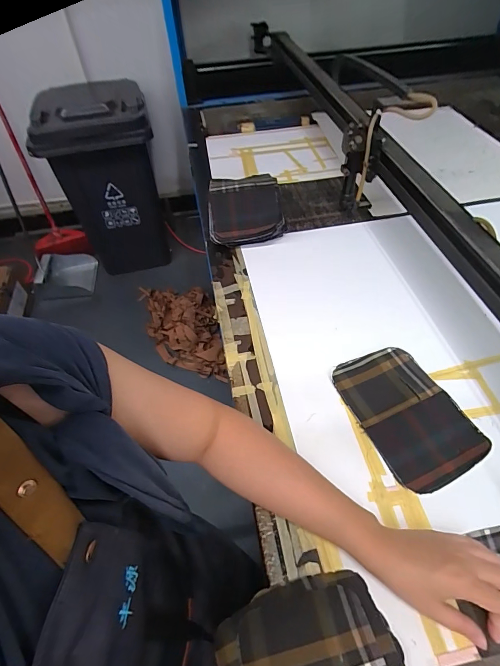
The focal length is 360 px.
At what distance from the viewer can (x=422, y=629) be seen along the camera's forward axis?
365 millimetres

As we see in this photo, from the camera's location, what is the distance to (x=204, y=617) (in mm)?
472

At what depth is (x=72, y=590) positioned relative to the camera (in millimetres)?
236

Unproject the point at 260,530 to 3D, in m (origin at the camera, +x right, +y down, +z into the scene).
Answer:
(0.013, 0.234, 0.427)

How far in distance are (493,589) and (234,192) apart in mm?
685

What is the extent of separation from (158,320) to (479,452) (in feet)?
4.12

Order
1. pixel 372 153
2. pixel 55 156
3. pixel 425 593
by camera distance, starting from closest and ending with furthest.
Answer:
pixel 425 593
pixel 372 153
pixel 55 156

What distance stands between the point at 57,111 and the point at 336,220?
1.02m

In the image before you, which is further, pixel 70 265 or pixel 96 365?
pixel 70 265

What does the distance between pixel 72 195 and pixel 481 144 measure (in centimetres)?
136.7

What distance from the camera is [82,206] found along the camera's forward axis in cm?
142.6

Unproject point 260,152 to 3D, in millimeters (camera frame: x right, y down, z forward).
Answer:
(28, -472, 942)

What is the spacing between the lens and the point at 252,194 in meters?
0.71

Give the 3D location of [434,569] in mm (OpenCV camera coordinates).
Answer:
(180, 230, 351)

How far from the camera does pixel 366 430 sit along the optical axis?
491 millimetres

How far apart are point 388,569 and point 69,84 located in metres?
1.72

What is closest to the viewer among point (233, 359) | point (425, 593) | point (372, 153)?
point (425, 593)

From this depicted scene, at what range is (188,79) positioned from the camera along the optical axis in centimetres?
104.3

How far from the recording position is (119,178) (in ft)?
4.42

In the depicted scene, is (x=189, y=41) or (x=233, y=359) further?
(x=189, y=41)

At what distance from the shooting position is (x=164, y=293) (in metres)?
1.61

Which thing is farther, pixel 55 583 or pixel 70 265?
pixel 70 265

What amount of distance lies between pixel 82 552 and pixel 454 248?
1.771 ft
